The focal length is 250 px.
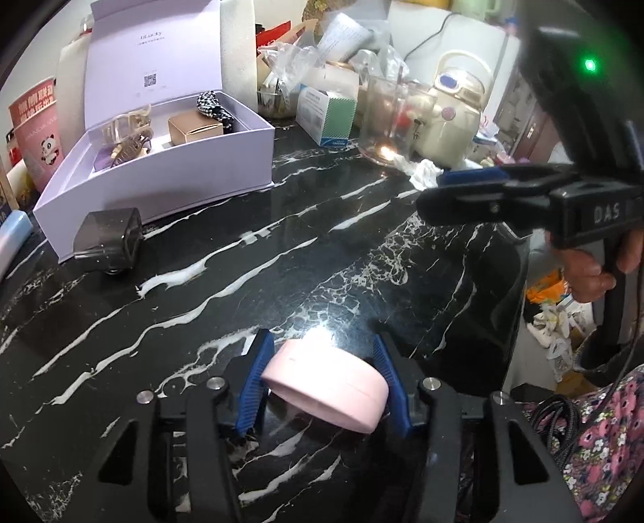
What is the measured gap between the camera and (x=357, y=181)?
251 mm

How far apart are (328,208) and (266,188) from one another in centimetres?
6.2

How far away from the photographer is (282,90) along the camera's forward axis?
291 millimetres

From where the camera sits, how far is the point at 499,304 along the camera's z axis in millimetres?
173

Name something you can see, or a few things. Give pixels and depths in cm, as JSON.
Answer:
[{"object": "pink case", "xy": [326, 386], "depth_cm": 7.1}]

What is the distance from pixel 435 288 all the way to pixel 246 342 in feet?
0.451

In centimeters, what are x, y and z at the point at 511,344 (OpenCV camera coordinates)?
(15.4, 5.8, 14.9)

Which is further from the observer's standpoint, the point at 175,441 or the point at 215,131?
the point at 215,131

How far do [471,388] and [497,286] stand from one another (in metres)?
0.111

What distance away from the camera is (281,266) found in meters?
0.163

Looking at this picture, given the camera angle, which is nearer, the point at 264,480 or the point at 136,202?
the point at 264,480

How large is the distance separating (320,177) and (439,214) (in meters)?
0.165

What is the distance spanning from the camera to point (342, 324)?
0.143 meters

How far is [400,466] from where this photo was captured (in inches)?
3.65

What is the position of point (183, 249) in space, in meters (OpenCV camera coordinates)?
(-0.099, -0.017, 0.158)

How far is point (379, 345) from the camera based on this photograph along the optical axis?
0.354 feet

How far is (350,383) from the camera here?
7.3 cm
